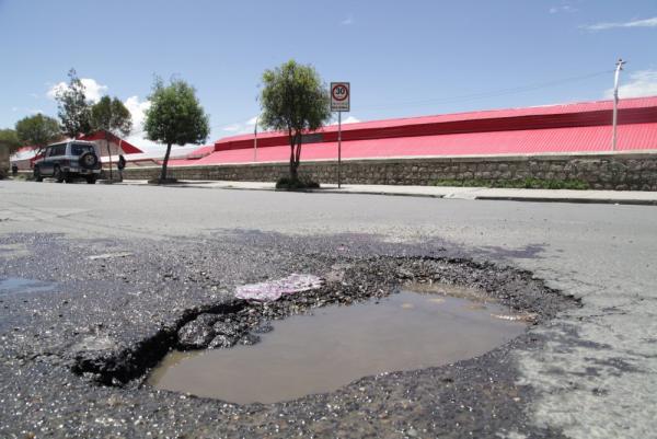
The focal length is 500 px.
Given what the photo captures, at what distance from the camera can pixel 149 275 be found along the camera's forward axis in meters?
4.11

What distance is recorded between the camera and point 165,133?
27.6 meters

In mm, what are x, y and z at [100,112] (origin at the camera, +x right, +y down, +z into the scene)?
(-21085, -9910, 46281)

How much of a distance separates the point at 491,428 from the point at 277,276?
258cm

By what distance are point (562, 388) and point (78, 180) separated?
30061 mm

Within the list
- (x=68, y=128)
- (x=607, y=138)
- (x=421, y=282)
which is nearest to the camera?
(x=421, y=282)

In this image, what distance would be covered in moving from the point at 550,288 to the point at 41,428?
11.2ft

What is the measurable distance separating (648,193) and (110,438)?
1373 cm

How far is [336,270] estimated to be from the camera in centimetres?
440

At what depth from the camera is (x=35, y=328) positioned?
2799 mm

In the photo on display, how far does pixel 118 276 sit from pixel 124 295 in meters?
0.64

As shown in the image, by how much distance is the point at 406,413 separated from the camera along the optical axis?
6.15 ft

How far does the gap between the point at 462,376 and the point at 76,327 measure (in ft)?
6.87

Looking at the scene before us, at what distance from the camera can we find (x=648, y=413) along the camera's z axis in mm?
1884

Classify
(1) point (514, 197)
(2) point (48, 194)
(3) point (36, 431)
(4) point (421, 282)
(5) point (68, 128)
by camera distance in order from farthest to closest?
(5) point (68, 128), (2) point (48, 194), (1) point (514, 197), (4) point (421, 282), (3) point (36, 431)

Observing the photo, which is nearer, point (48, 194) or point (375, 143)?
point (48, 194)

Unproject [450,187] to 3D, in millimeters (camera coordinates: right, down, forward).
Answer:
(3921, -1020, 16094)

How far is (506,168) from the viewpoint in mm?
15445

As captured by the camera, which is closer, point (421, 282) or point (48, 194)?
point (421, 282)

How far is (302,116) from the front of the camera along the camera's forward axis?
1864 centimetres

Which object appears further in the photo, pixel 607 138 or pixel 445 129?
pixel 445 129

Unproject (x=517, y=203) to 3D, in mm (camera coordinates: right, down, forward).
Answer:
(4343, -378, 11523)

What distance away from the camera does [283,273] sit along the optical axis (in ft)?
13.9
